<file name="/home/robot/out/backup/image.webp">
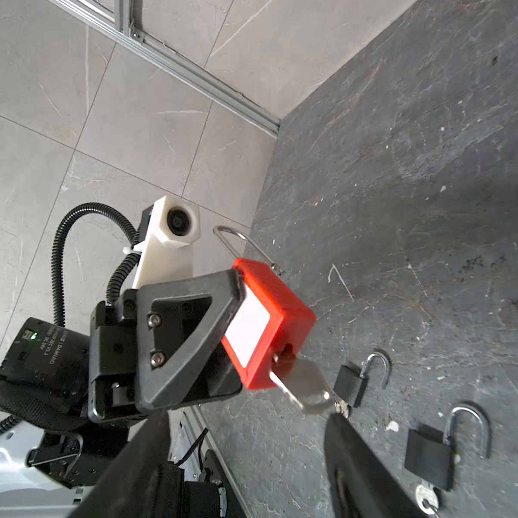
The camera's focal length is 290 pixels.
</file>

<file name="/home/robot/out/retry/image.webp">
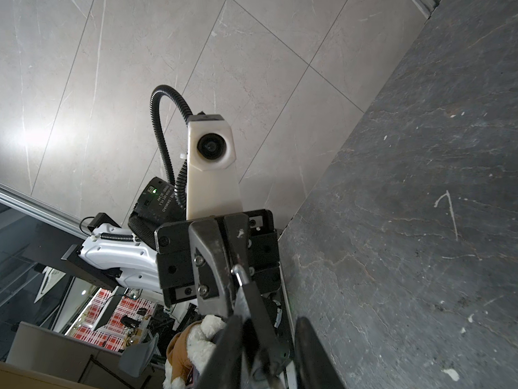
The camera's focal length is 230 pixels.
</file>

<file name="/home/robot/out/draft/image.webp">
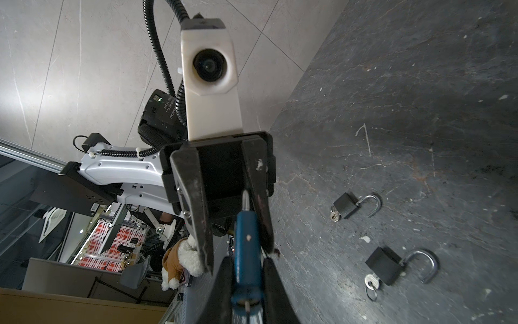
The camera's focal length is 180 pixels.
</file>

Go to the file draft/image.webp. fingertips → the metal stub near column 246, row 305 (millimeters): 29
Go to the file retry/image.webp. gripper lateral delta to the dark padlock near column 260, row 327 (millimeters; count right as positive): -2
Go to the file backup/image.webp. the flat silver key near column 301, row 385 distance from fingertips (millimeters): 26
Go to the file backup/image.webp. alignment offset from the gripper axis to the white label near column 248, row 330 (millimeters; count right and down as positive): (+2, -4)
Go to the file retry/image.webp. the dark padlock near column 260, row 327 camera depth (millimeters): 86
